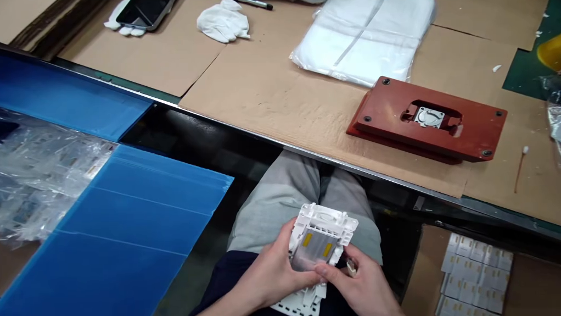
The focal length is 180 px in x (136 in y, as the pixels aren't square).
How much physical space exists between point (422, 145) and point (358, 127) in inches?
4.16

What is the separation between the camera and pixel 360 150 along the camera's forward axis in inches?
12.00

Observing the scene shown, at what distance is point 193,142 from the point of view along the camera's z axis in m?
1.056

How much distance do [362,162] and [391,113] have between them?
0.363 ft

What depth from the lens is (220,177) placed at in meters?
0.384

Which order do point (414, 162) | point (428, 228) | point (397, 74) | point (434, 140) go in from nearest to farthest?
point (434, 140), point (414, 162), point (397, 74), point (428, 228)

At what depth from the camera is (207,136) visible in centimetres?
102.7

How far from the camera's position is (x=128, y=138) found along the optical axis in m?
1.061

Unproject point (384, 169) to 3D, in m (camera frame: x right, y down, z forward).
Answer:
(0.184, 0.027, 0.294)

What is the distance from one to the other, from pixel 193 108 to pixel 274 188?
0.267 m

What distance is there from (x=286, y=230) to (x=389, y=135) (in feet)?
0.828

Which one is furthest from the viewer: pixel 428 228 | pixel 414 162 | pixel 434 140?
pixel 428 228

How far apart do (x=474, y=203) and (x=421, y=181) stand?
105mm

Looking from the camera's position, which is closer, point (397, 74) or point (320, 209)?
point (320, 209)

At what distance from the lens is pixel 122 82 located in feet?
1.200

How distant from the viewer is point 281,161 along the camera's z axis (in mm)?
458

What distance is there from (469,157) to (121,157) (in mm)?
597

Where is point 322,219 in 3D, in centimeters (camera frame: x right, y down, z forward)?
(6.2, 12.0, 25.0)

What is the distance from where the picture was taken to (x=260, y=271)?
22.3 cm

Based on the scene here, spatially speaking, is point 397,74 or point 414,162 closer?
point 414,162

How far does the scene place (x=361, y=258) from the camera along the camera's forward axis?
0.750 ft

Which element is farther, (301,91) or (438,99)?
(301,91)

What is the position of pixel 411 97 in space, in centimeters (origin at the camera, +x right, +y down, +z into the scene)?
(20.2, -12.3, 26.0)
